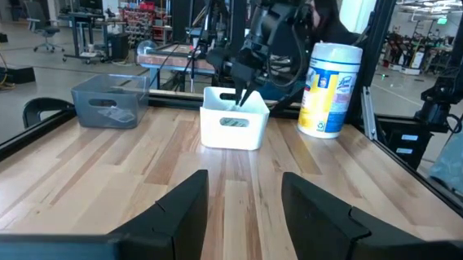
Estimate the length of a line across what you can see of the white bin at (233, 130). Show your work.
Actual size ~ 13.1 cm
Edges: (200, 116), (266, 122)
Size in the image = sqrt((266 - 200)**2 + (122 - 116)**2) = 66 px
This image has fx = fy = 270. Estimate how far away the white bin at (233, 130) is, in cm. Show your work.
Distance from the camera = focal length * actual size / size in the image = 270 * 13.1 / 66 = 53.6 cm
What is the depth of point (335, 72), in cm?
58.1
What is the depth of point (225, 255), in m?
0.294
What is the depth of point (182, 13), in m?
2.966
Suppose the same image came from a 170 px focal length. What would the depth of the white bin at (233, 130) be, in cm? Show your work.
Distance from the camera = focal length * actual size / size in the image = 170 * 13.1 / 66 = 33.7 cm
